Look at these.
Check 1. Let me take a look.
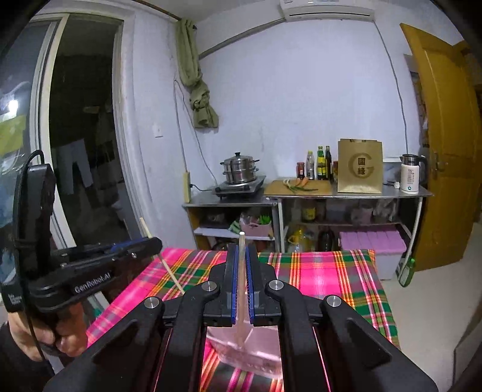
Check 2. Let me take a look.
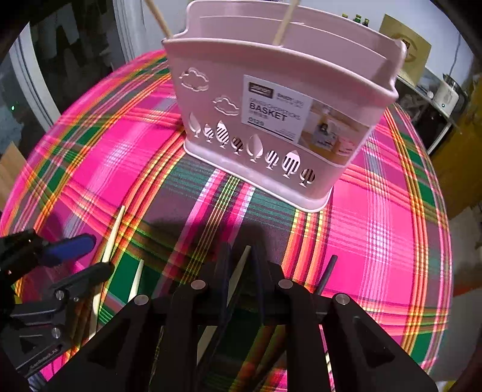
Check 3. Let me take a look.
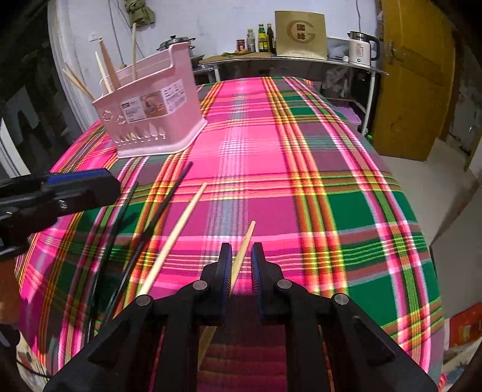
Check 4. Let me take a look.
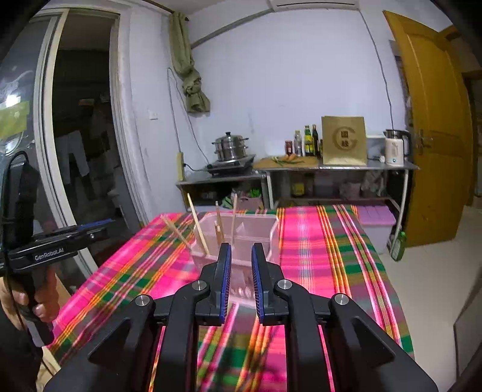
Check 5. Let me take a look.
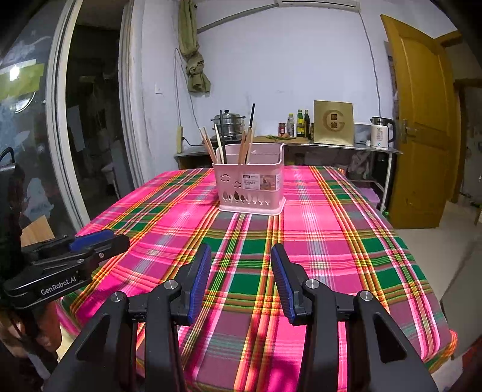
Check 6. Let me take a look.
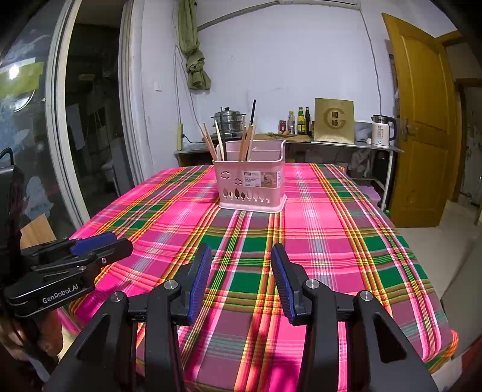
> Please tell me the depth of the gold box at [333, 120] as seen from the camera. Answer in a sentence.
The picture puts the gold box at [333, 120] at a depth of 104.3 cm.
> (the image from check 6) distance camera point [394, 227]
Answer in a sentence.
Seen from the camera, point [394, 227] lies at a depth of 27.4 cm.
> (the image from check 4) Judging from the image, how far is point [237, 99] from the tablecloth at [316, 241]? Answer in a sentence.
The estimated distance from the tablecloth at [316, 241] to point [237, 99] is 147.3 cm.
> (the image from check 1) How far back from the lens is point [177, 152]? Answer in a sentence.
Looking through the camera, point [177, 152] is about 131.5 cm away.
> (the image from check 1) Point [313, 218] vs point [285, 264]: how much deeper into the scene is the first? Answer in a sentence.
Point [313, 218] sits deeper in the scene than point [285, 264], by 84.9 cm.
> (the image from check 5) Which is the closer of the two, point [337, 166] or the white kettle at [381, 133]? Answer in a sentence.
Of point [337, 166] and the white kettle at [381, 133], the camera is closer to the white kettle at [381, 133].
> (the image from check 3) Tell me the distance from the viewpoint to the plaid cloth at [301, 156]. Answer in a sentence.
The estimated depth of the plaid cloth at [301, 156] from the camera is 18.4 cm.
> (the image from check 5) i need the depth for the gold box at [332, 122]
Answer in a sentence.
Measured from the camera, the gold box at [332, 122] is 105.2 cm away.
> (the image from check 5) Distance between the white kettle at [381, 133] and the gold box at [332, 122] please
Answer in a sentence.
Taking depth into account, the white kettle at [381, 133] and the gold box at [332, 122] are 37.9 cm apart.
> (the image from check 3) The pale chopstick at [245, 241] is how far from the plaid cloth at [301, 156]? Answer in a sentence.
The pale chopstick at [245, 241] lies at a distance from the plaid cloth at [301, 156] of about 11.0 cm.
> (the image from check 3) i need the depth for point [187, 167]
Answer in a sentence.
The distance between the lens and point [187, 167] is 19.5 cm.
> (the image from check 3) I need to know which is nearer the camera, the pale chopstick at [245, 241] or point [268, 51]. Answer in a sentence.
Of the pale chopstick at [245, 241] and point [268, 51], nearest the camera position is the pale chopstick at [245, 241].
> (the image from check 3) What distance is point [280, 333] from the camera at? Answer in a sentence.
In camera coordinates, point [280, 333] has a depth of 8.8 cm.
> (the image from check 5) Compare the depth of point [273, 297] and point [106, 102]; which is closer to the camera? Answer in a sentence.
Measured from the camera, the closer of point [273, 297] and point [106, 102] is point [273, 297].
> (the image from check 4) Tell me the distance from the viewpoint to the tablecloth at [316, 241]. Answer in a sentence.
Looking through the camera, the tablecloth at [316, 241] is about 43.9 cm away.
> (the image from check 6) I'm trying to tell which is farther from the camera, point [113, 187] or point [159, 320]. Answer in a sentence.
Between point [113, 187] and point [159, 320], the one lying at greater depth is point [113, 187].
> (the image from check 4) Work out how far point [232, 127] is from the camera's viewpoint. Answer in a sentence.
Seen from the camera, point [232, 127] lies at a depth of 160.0 cm.
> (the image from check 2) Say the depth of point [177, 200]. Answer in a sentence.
Point [177, 200] appears at a camera distance of 14.3 cm.
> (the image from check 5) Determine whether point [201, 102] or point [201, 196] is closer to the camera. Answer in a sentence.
From the camera's viewpoint, the closer of point [201, 102] and point [201, 196] is point [201, 196].
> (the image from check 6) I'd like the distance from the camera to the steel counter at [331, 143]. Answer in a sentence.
The camera sees the steel counter at [331, 143] at a depth of 108.7 cm.
